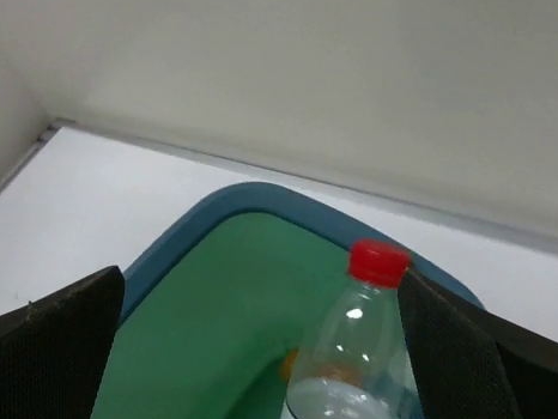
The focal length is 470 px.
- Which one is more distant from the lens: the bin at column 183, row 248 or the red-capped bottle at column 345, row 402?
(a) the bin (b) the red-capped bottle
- a
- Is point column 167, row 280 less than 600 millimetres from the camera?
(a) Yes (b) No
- a
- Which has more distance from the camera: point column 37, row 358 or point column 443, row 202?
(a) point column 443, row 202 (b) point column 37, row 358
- a
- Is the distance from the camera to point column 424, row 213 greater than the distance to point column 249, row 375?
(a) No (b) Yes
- b
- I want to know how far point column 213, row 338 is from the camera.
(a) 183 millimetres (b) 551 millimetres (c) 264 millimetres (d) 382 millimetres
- d
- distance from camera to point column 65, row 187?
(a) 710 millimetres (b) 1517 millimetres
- a
